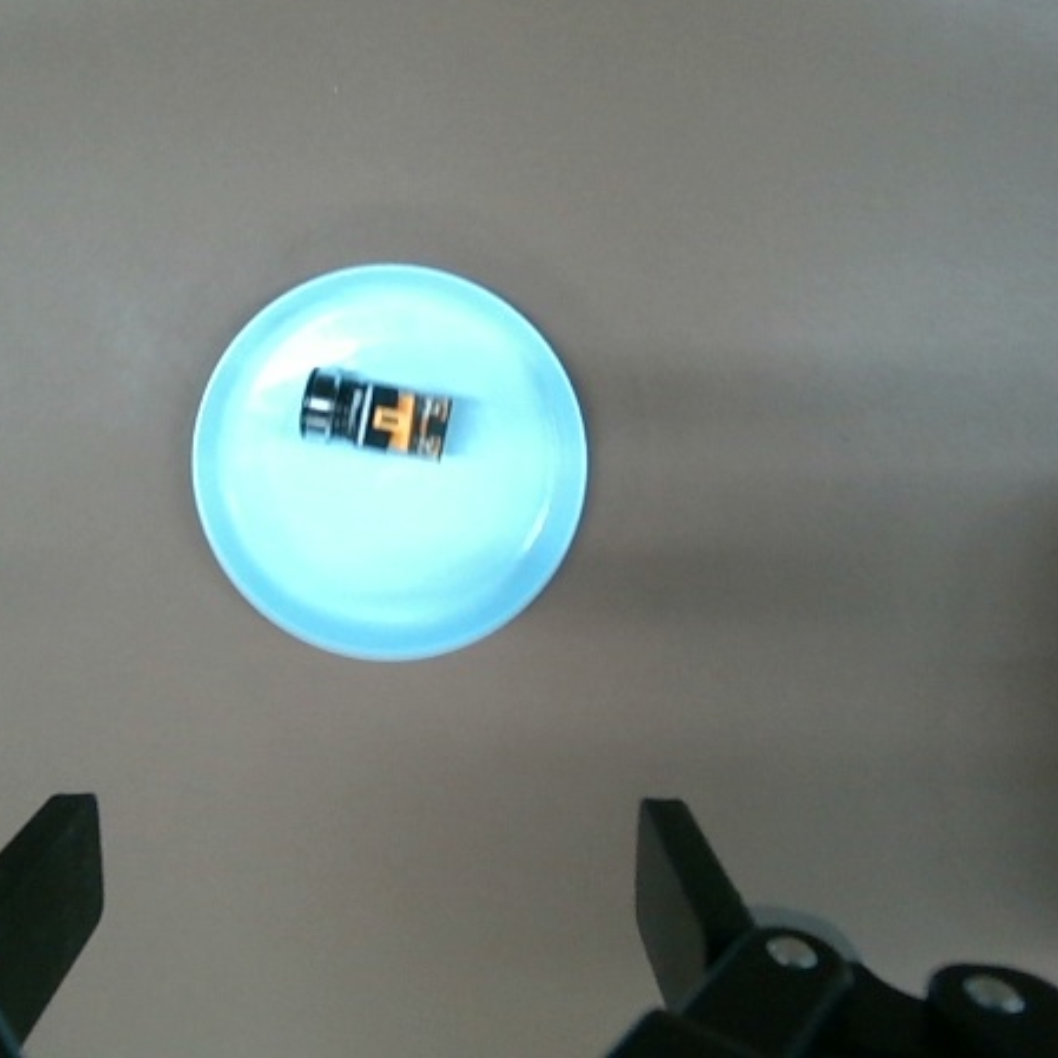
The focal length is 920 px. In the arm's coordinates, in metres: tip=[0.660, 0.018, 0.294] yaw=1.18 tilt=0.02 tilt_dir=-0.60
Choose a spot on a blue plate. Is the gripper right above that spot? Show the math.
Blue plate: pixel (385, 557)
Spot straight below the gripper: (409, 564)
Gap right in the picture ~ -0.012 m
Gap up in the picture ~ 0.005 m
Picture right, in the arm's axes = (cos(yaw), sin(yaw)) = (cos(1.18), sin(1.18)) = (0.381, 0.925)
Picture up, in the arm's axes = (-sin(yaw), cos(yaw)) = (-0.925, 0.381)
Move = gap right * picture right + gap up * picture up = -0.012 * (0.381, 0.925) + 0.005 * (-0.925, 0.381) = (-0.009, -0.009) m
Target = tip + move = (0.660, 0.018) + (-0.009, -0.009) = (0.651, 0.009) m
Length of the move = sqrt((-0.009)**2 + (-0.009)**2) = 0.013 m
Lined up (within 0.02 m)? 0.013 < 0.02, so yes
